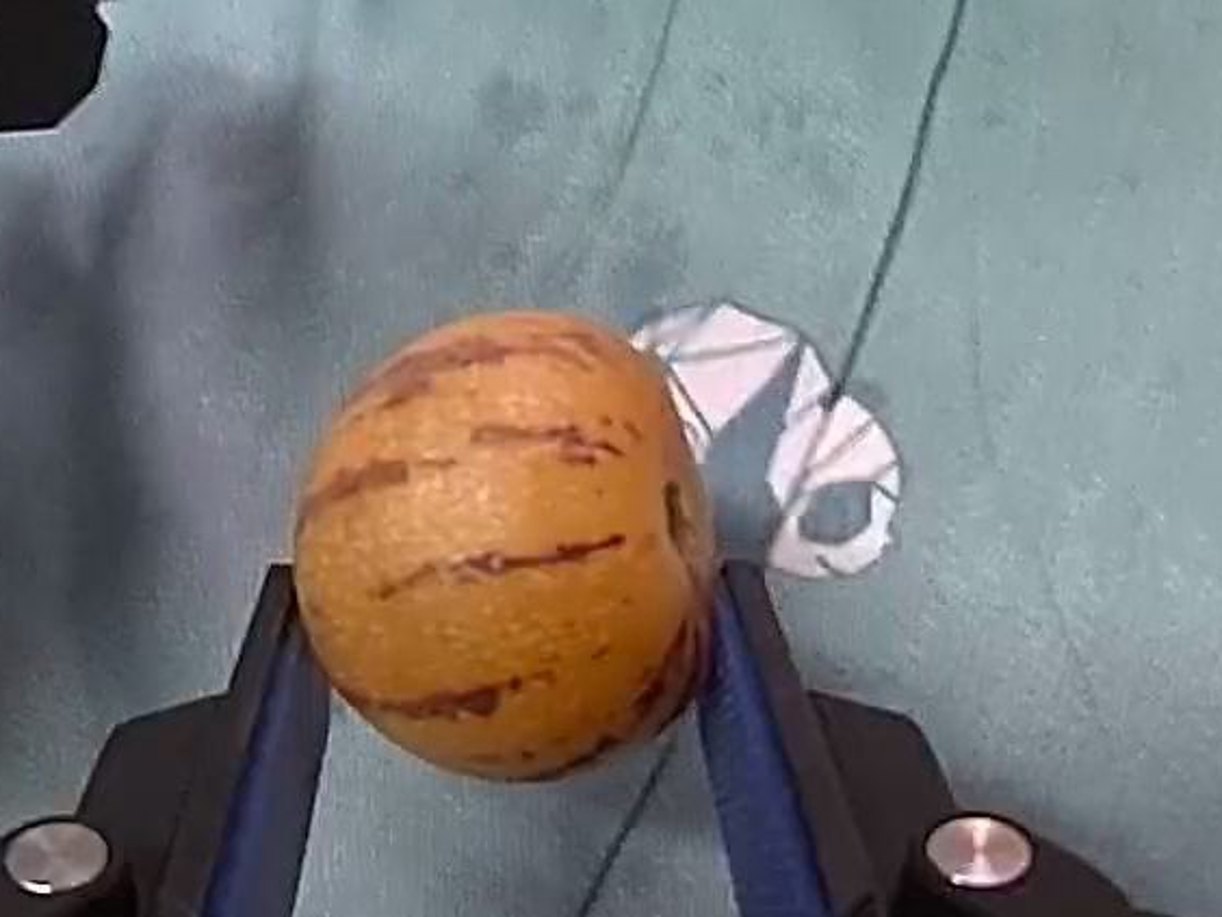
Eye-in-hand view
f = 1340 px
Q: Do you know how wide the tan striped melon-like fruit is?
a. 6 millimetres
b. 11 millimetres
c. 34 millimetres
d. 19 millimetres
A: c
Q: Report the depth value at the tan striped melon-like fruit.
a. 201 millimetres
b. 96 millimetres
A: b
